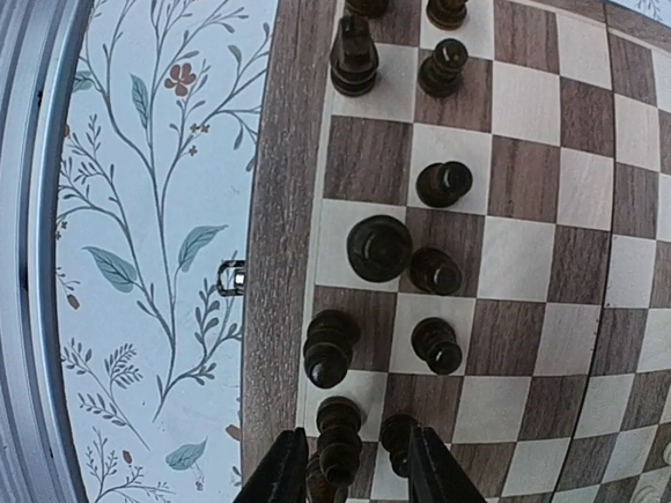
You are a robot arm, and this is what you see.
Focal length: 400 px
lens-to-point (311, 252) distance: 14 cm
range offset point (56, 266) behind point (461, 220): 3 cm
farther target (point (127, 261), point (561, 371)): point (127, 261)
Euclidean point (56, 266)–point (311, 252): 14 cm
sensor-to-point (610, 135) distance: 13 cm
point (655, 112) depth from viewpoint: 13 cm
